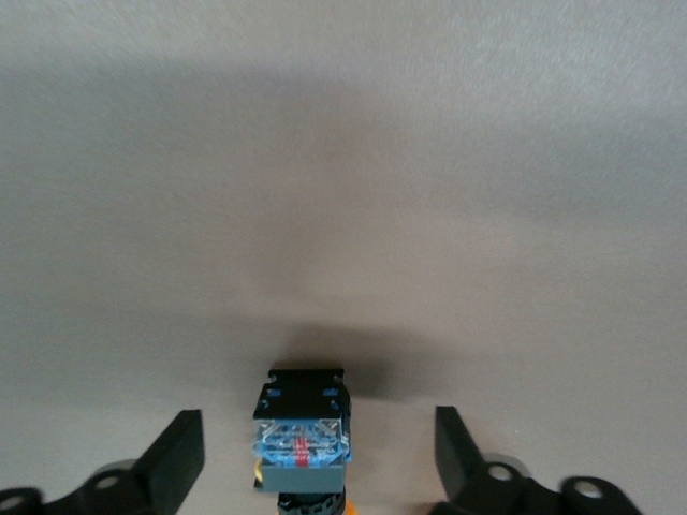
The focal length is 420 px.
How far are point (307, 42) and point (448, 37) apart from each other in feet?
0.14

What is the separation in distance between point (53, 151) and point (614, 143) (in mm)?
187

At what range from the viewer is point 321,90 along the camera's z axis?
0.427 ft

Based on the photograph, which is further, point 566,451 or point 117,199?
point 566,451

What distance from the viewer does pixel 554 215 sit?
14.4 cm

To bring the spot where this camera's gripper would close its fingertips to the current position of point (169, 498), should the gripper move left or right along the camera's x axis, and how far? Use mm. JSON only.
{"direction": "left", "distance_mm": 42}

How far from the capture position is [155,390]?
18.1 cm

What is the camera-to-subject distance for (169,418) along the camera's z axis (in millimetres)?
187

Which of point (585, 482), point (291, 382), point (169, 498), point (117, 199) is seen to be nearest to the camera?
point (585, 482)

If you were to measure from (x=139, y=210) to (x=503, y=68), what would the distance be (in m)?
0.13

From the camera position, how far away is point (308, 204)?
14.5 centimetres

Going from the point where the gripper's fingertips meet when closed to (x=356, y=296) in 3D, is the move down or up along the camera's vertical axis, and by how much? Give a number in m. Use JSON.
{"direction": "up", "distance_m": 0.049}

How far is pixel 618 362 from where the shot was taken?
16.8 cm

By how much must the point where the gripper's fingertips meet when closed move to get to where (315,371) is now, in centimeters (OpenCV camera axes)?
(-0.3, -1.6, 1.0)

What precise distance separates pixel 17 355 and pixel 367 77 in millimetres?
181

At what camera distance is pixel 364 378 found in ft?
0.58

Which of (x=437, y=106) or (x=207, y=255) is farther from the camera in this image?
(x=207, y=255)

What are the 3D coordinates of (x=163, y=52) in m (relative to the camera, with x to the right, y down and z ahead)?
(-0.056, -0.065, 0.127)

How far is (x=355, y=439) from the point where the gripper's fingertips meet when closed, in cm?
3.5

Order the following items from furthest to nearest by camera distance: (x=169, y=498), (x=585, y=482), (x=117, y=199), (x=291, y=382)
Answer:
(x=291, y=382), (x=117, y=199), (x=169, y=498), (x=585, y=482)

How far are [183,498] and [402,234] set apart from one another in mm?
114

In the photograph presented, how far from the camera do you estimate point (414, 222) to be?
0.482 ft

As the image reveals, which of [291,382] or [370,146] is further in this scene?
[291,382]

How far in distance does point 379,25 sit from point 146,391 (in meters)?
0.17

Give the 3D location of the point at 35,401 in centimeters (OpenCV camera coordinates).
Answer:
(-13.9, 6.3, 18.5)

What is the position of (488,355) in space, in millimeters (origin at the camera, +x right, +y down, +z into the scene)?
(58, 38, 169)

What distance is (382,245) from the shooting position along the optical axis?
0.15 meters
